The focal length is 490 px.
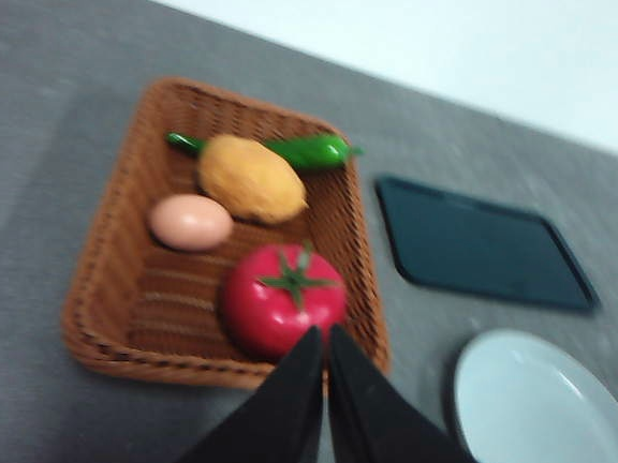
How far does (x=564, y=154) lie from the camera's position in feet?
2.83

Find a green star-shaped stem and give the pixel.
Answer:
(290, 282)

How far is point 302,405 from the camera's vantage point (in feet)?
0.29

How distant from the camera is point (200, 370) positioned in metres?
0.27

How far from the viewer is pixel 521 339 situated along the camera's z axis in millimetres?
454

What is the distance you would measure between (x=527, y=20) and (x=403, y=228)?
0.45m

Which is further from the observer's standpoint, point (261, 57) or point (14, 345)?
point (261, 57)

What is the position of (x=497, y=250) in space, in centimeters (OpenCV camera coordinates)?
(22.0, 2.2, 56.3)

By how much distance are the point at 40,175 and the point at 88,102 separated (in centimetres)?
11.4

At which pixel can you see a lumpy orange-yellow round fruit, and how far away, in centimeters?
(251, 177), 38.9 centimeters

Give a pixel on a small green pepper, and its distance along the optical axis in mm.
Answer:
[309, 152], 447 mm

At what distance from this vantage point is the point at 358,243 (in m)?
0.39

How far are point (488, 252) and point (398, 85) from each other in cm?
36.3

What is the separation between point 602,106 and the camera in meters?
0.87

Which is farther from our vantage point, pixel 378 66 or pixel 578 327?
pixel 378 66

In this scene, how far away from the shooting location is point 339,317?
0.32 metres

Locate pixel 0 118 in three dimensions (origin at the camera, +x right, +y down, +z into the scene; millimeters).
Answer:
(-261, -96, 422)

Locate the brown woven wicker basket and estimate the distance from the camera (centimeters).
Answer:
(98, 324), 27.5 centimeters

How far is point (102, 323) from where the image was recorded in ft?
0.94

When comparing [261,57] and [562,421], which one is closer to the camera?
[562,421]

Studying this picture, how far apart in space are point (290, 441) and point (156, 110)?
38.2 centimetres
